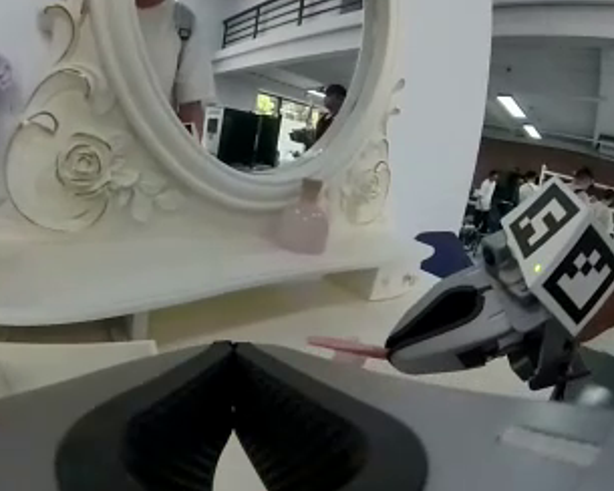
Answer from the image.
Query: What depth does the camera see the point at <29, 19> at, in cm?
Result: about 18cm
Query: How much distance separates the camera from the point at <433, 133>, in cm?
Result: about 79cm
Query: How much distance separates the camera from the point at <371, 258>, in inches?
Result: about 20in
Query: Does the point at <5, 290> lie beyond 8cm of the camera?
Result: yep
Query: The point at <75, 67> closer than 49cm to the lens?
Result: yep
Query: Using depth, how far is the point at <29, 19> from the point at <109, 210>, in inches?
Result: about 9in
